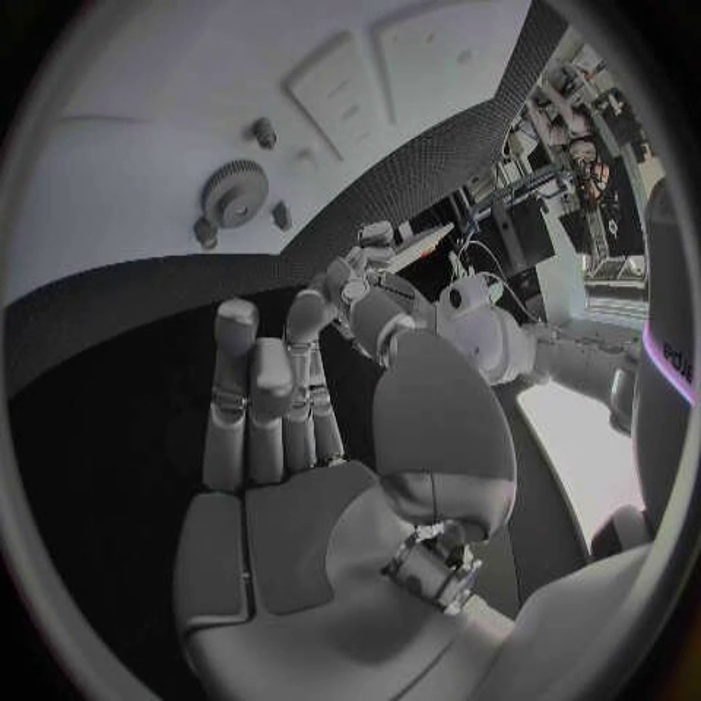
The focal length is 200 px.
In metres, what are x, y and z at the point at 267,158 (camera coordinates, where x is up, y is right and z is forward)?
(0.128, -0.064, 0.127)

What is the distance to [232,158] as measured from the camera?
10.6cm

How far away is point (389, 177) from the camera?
271 millimetres

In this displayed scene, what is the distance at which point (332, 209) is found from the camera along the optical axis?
0.930ft

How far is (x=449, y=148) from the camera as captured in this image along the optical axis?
23.8 centimetres

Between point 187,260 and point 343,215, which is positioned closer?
point 187,260

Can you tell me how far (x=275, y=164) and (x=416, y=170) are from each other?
0.27 meters

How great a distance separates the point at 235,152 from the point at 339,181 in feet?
0.48

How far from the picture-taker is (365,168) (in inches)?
8.52

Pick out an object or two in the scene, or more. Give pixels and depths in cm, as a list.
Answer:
- gear (234, 192): 12.1 cm

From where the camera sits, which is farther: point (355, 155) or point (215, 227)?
point (355, 155)

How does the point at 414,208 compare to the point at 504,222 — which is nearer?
the point at 414,208

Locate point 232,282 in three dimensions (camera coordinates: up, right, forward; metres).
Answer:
(0.091, -0.188, 0.293)

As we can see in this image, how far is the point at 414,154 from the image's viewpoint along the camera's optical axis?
0.23m

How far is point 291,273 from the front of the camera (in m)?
0.45

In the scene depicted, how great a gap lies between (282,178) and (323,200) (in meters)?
0.09

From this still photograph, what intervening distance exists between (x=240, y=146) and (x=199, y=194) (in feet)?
0.15

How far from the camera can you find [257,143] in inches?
4.28
